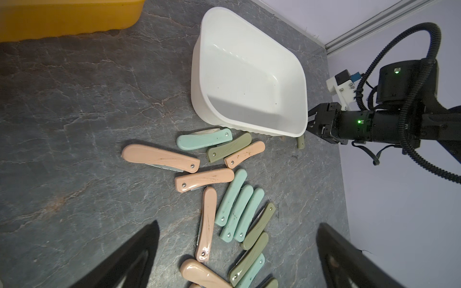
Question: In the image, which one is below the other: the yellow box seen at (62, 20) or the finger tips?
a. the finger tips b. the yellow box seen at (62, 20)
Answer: a. the finger tips

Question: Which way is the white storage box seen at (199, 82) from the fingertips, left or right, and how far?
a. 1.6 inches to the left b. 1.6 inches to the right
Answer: a. 1.6 inches to the left

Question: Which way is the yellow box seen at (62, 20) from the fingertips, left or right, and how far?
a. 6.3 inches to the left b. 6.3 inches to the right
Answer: a. 6.3 inches to the left

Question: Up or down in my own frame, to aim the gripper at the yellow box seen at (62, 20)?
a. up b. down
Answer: a. up

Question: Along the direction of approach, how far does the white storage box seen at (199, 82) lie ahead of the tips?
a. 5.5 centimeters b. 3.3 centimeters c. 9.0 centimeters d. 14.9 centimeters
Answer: d. 14.9 centimeters

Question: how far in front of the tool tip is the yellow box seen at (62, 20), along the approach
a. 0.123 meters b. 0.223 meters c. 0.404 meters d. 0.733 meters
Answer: a. 0.123 meters

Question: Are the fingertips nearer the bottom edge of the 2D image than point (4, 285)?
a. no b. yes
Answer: a. no

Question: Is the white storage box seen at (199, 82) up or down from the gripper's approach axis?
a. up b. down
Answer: a. up

